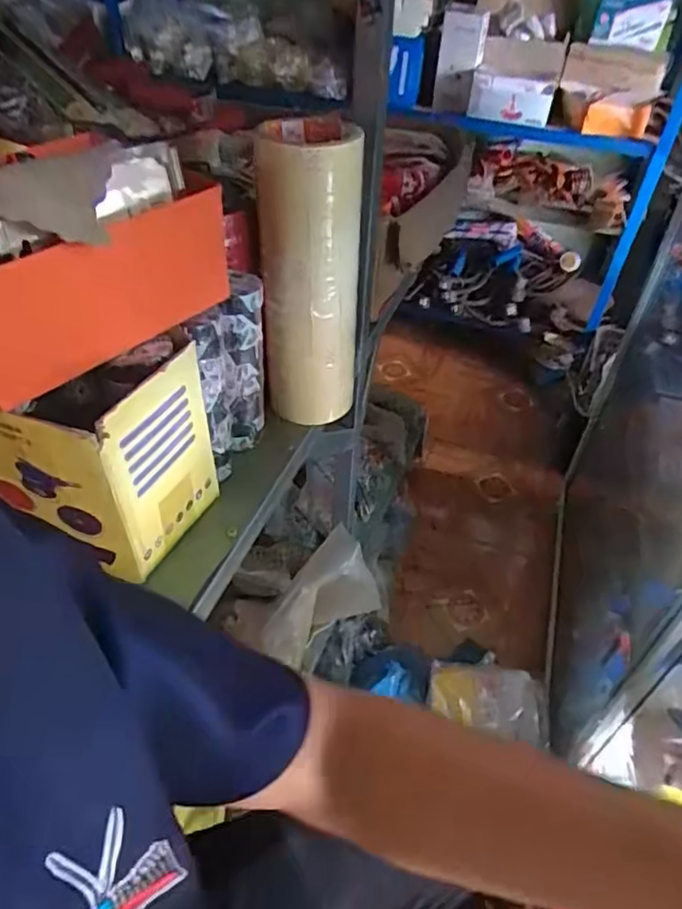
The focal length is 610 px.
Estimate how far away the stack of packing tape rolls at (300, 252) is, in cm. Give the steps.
Edge pixels: (308, 116), (308, 426)
Real span ≈ 31.5 cm
Apparent span = 426 − 116 = 310 px
Depth = focal length × real span / apparent span = 610 × 31.5 / 310 = 62.0 cm
